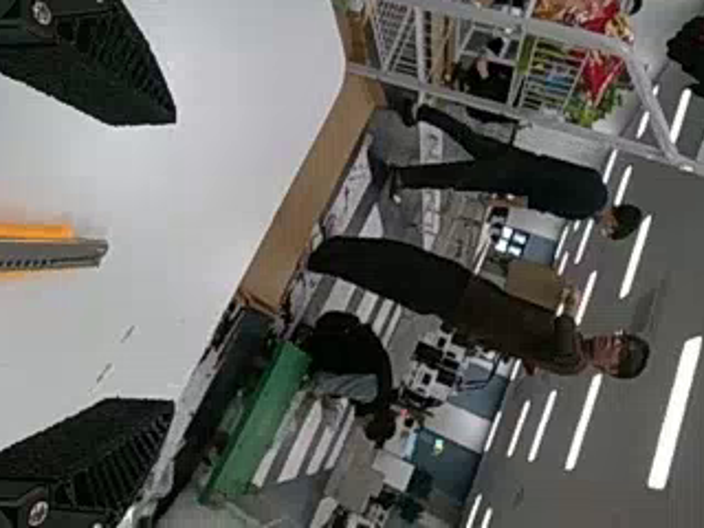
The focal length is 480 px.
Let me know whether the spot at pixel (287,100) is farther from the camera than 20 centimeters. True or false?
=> true
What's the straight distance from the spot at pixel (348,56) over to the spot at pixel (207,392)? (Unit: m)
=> The distance is about 1.709 meters.
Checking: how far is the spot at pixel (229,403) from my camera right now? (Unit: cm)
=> The depth is 251.6 centimeters.
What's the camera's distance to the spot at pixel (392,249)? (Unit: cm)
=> About 260.1 centimeters.
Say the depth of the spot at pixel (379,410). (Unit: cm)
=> I'd say 293.6 centimeters.
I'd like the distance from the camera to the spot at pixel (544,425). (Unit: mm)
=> Depth: 7910 millimeters.
